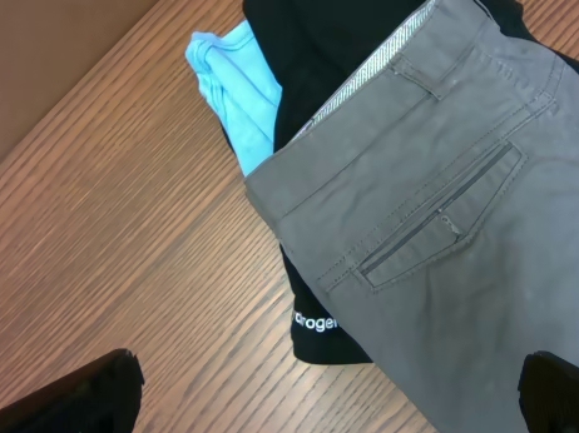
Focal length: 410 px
To grab the sky-blue garment at (233, 93), do I steer left or right?
Answer: Left.
Check the distance from my fingertips to the grey trousers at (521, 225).
Answer: Around 7.9 in.
remaining gripper advance to the sky-blue garment at (233, 93)?
Answer: Around 10.3 in.
The sky-blue garment at (233, 93): does the gripper go up or down in its camera picture to point straight at it?
Answer: Up.
from the fingertips, is the black garment at (333, 332) under 10 in away
Answer yes or no.
Answer: Yes.
